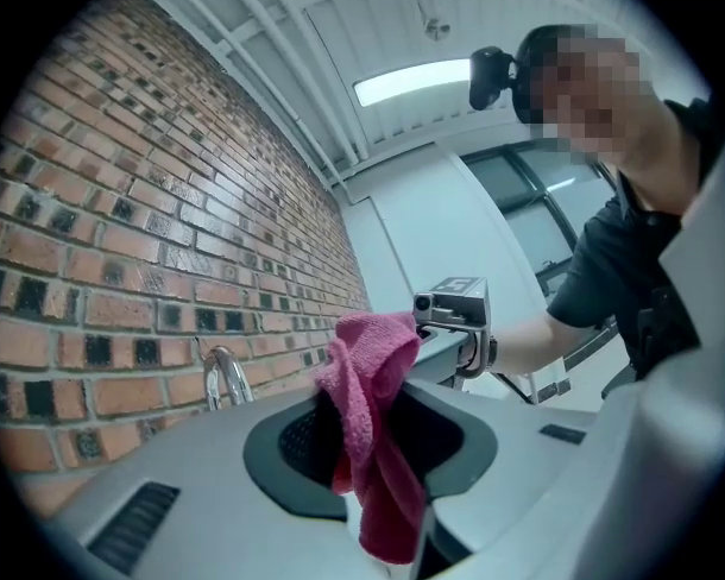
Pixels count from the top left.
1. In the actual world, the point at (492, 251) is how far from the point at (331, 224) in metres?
1.37 m.
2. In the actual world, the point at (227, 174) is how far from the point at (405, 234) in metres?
1.43 m.
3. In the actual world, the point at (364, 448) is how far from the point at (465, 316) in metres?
0.16 m.
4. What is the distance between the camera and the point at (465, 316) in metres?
0.18 m.
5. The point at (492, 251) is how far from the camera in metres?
1.32 m.
